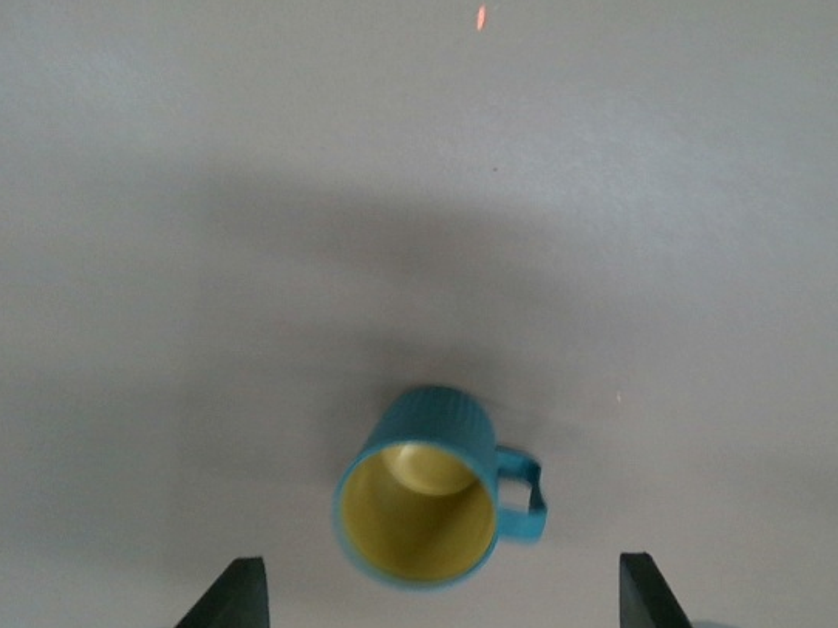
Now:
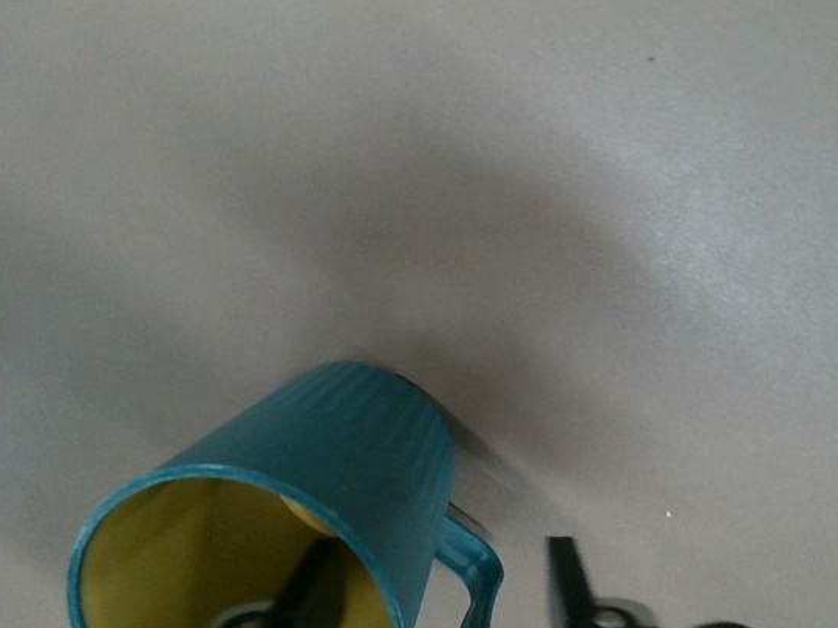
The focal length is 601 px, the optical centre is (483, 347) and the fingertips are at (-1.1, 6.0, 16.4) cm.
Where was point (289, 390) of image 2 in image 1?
[391, 415]
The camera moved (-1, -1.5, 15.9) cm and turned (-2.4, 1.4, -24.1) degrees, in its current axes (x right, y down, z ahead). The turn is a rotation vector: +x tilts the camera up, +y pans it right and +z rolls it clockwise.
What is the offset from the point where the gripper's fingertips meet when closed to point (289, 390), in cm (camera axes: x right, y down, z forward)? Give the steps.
Same point in image 1: (391, 415)
Lens distortion: small
Without the rotation = (391, 415) rotated by (2.4, -1.4, 24.1) degrees = (362, 344)
Shift in x = 362 − 289 = 73 px
Pixels from centre = 362 − 483 = -121 px
Depth = (focal length × move right − pixels from centre × move ahead) / shift = (601 × (-1) − (-121) × 15.9) / 73 = (-601 − (-1923.9)) / 73 = 1322.9 / 73 = 18.1 cm
Right of the camera = (x − centre x) × depth / focal length = (289 − 483) × 18.1 / 601 = -5.8 cm
Down from the camera = (y − centre y) × depth / focal length = (390 − 347) × 18.1 / 601 = 1.3 cm
Offset = (right, down, depth) − fingertips = (-5.8, 1.3, 18.1) − (-1.1, 6.0, 16.4) = (-4.7, -4.7, 1.7) cm
Between the fingers? no
